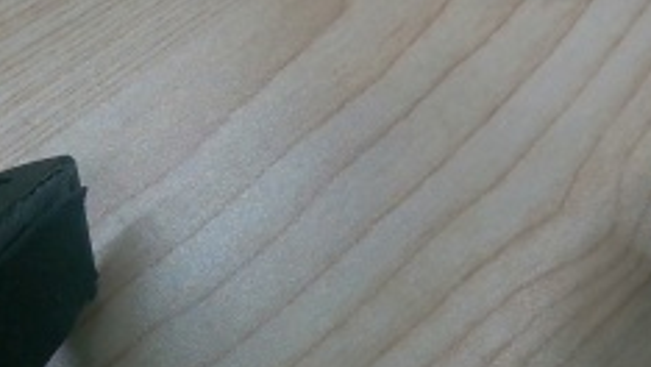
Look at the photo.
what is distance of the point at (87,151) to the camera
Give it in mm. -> 107 mm
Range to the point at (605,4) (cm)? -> 11.6 cm
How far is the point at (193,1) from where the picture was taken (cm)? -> 11.9 cm
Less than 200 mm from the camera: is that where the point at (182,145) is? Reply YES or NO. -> YES
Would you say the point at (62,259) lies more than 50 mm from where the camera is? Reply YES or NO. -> YES
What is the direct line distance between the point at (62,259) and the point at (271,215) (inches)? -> 1.3 in
